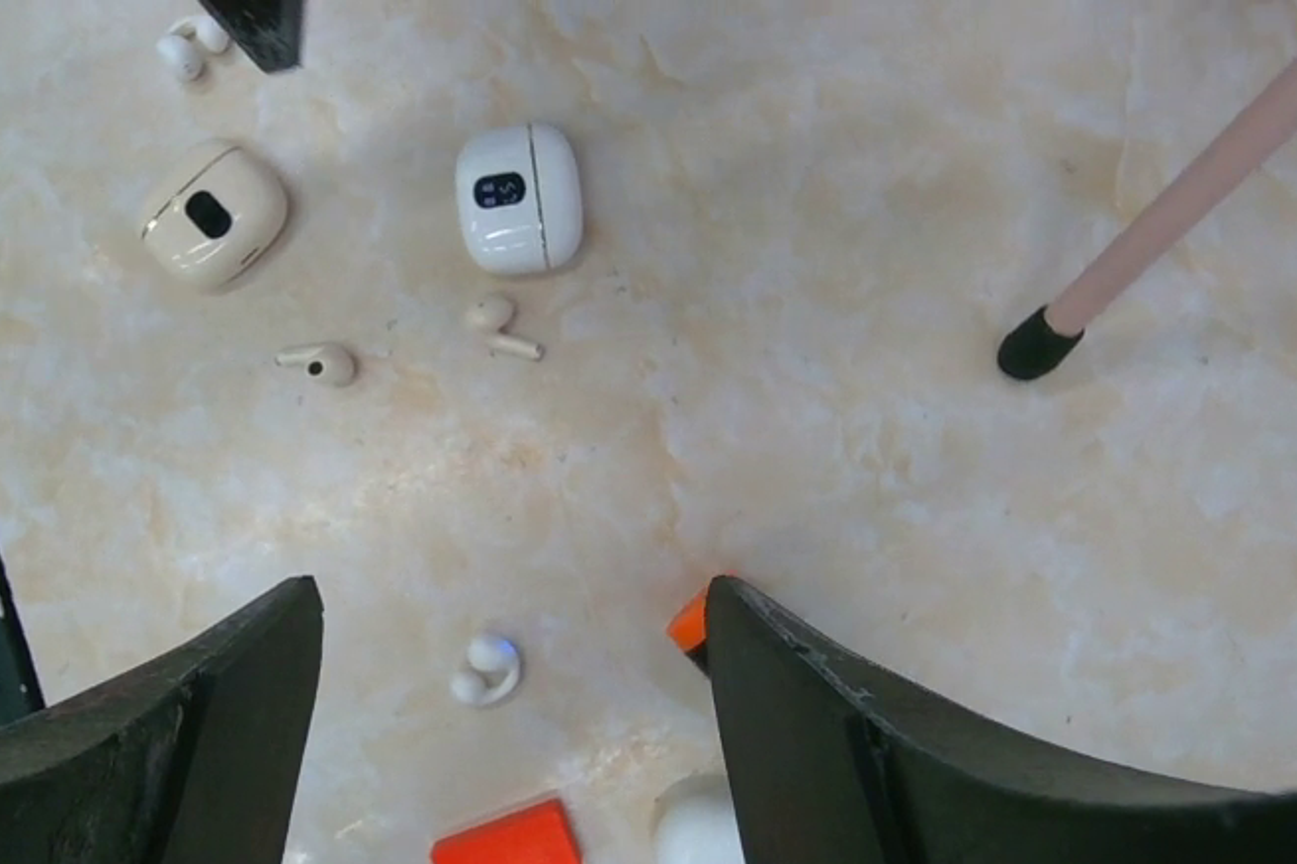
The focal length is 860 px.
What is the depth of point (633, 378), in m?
0.324
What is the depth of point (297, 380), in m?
0.332
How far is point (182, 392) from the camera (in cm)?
33.4
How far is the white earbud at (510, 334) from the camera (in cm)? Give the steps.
Real size: about 3.2 cm
Edges: (476, 300), (536, 360)
Size in pixels = sqrt((536 - 476)^2 + (360 - 300)^2) = 85 px
Distance = focal length * real size / size in pixels = 860 * 3.2 / 85 = 32.4 cm
